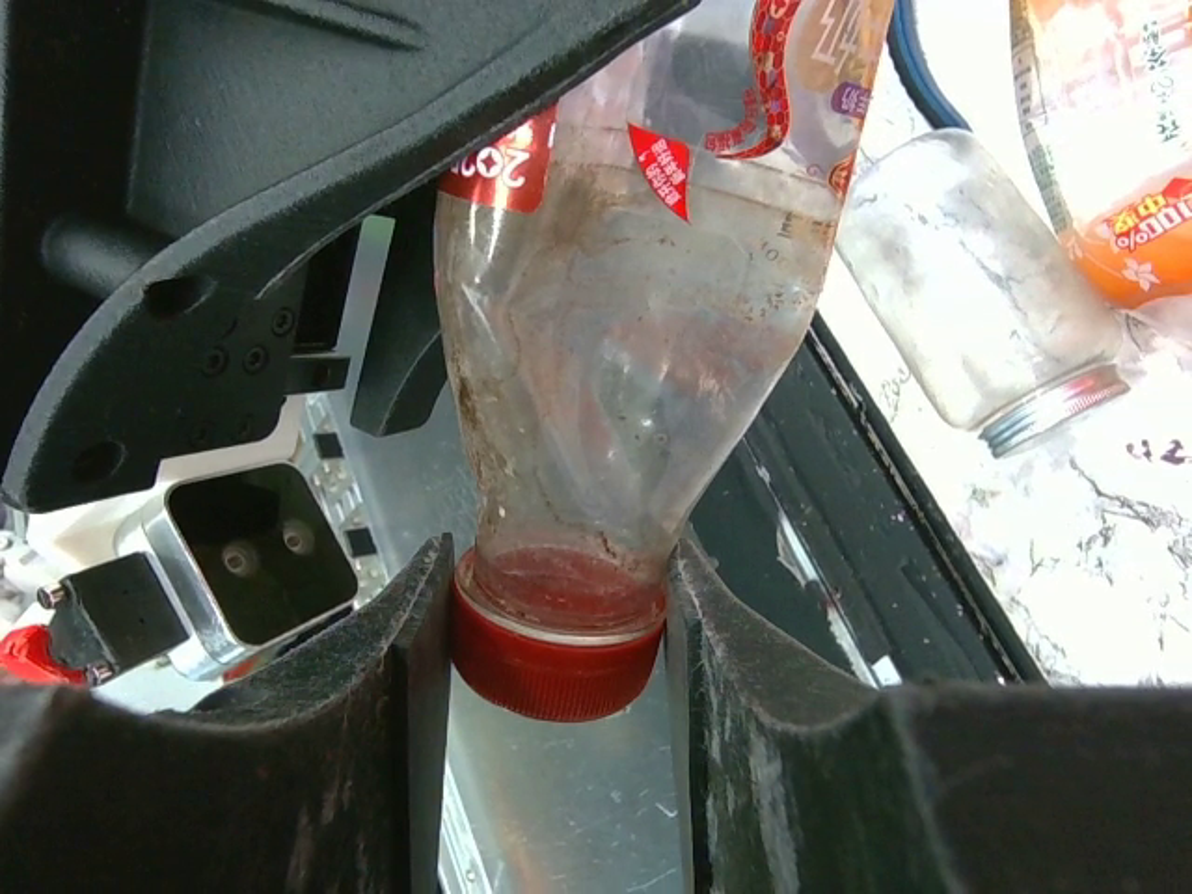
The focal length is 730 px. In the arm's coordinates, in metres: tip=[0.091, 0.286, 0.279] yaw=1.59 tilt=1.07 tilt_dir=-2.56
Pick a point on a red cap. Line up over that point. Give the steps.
Red cap: at (555, 662)
Where the gripper would land: (989, 473)
Error right in the picture ~ 0.020 m (measured in the arm's xy plane; from this camera angle, the point appears left of the landing spot)
Error up in the picture ~ -0.013 m
Picture right, in the arm's axes = (cos(yaw), sin(yaw)) = (cos(1.59), sin(1.59)) = (-0.019, 1.000)
Picture up, in the arm's axes = (-sin(yaw), cos(yaw)) = (-1.000, -0.019)
Move = error right * picture right + error up * picture up = 0.020 * (-0.019, 1.000) + (-0.013) * (-1.000, -0.019) = (0.013, 0.020) m
Target = tip + move = (0.091, 0.286) + (0.013, 0.020) = (0.104, 0.306) m
Length of the move = sqrt(0.013**2 + 0.020**2) = 0.024 m
Lined up to begin with (within 0.02 m)? 0.024 >= 0.02, so no
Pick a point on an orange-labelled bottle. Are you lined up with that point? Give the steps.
Orange-labelled bottle: at (1118, 129)
Where the gripper would land: (989, 473)
Error right in the picture ~ 0.060 m
Error up in the picture ~ 0.123 m
Picture right, in the arm's axes = (cos(yaw), sin(yaw)) = (cos(1.59), sin(1.59)) = (-0.019, 1.000)
Picture up, in the arm's axes = (-sin(yaw), cos(yaw)) = (-1.000, -0.019)
Move = error right * picture right + error up * picture up = 0.060 * (-0.019, 1.000) + 0.123 * (-1.000, -0.019) = (-0.124, 0.058) m
Target = tip + move = (0.091, 0.286) + (-0.124, 0.058) = (-0.033, 0.344) m
Length of the move = sqrt((-0.124)**2 + 0.058**2) = 0.137 m
Lined up (within 0.02 m)? 0.137 >= 0.02, so no
